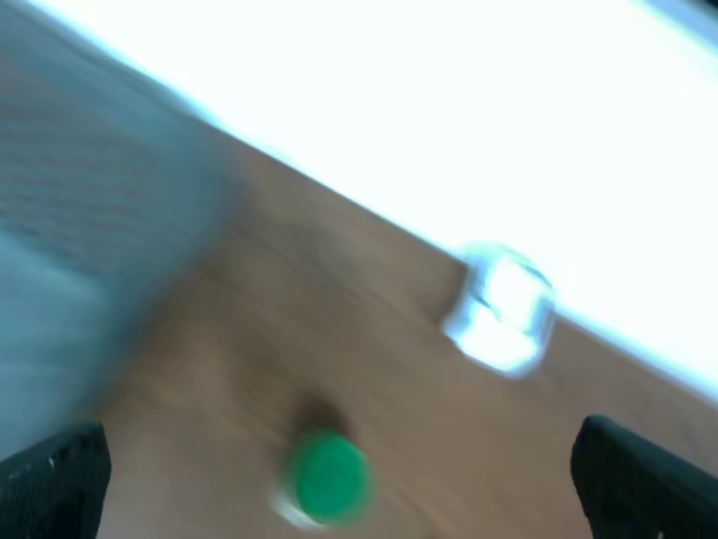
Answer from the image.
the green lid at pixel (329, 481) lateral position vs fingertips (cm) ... 1.1 left
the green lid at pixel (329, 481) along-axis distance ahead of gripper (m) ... 0.212
